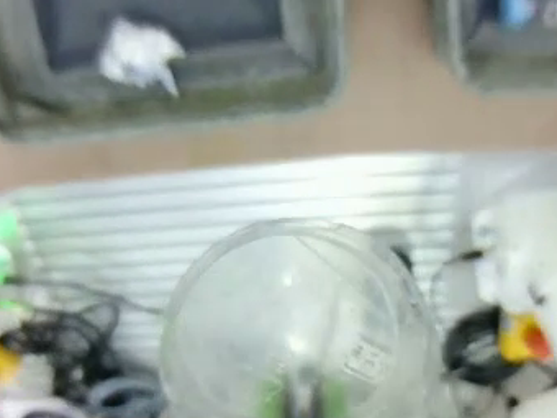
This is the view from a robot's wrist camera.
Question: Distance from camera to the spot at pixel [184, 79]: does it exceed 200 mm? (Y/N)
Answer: Y

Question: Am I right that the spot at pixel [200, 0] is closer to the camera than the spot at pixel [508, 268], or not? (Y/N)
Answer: Y

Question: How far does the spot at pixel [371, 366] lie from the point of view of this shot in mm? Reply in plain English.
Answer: Roughly 92 mm.

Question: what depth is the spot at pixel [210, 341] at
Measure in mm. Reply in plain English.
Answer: I'd say 98 mm.

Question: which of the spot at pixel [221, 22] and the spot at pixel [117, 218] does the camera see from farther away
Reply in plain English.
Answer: The spot at pixel [117, 218] is more distant.

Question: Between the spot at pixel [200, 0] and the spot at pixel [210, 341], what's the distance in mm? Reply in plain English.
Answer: Around 417 mm, point to point.

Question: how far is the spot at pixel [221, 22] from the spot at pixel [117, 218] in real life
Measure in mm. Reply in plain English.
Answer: Around 381 mm, point to point.

